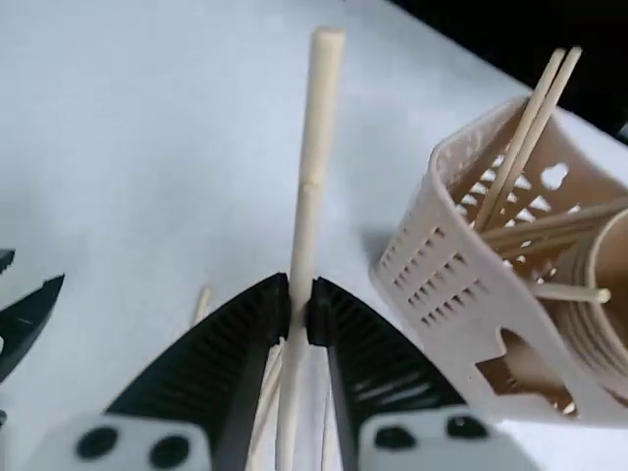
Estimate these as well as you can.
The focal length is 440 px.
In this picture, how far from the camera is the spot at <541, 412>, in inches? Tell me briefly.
9.3 in or so.
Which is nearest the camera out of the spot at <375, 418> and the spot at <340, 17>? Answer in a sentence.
The spot at <375, 418> is the nearer one.
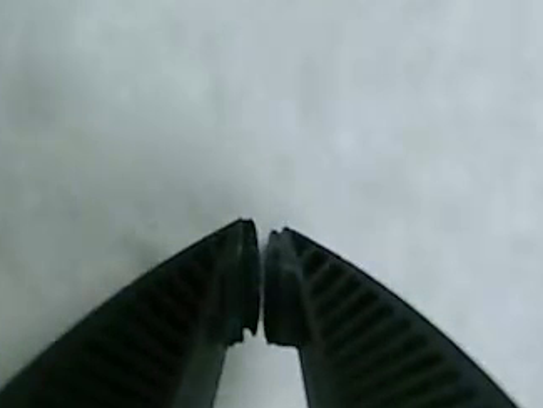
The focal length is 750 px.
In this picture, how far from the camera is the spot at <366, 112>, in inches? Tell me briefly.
5.5 in or so.
